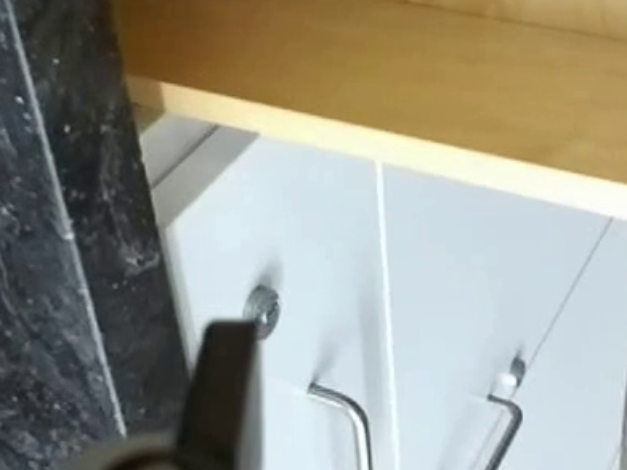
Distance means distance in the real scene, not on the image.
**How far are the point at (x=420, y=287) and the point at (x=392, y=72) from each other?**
Estimated: 26.7 cm.

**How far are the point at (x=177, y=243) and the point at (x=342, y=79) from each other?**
Estimated: 8.7 cm.

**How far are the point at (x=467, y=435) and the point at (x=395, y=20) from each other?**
Estimated: 43.4 cm.

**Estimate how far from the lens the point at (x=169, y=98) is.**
It's 41.2 cm away.

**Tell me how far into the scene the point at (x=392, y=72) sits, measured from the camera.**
Roughly 39.5 cm from the viewpoint.

